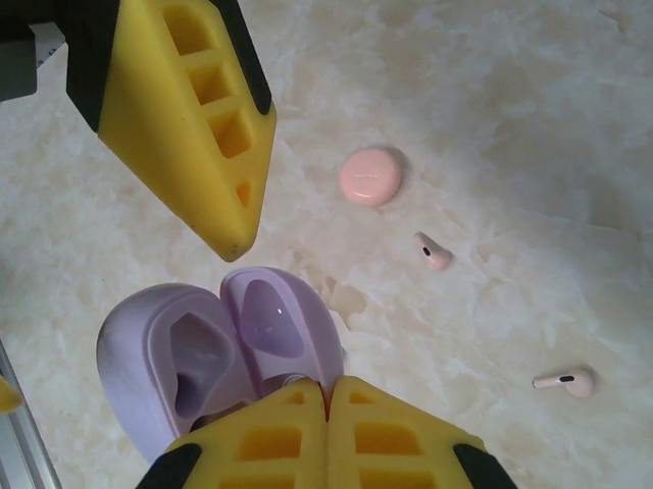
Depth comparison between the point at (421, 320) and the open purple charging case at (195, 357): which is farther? point at (421, 320)
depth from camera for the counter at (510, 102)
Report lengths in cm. 32.0
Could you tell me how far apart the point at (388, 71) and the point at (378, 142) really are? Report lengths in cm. 7.3
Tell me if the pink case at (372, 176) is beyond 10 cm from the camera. yes
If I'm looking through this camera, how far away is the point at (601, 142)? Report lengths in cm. 29.1
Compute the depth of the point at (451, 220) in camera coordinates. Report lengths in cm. 30.5
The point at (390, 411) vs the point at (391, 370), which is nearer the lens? point at (390, 411)
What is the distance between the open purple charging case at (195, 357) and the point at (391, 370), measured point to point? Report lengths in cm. 21.5
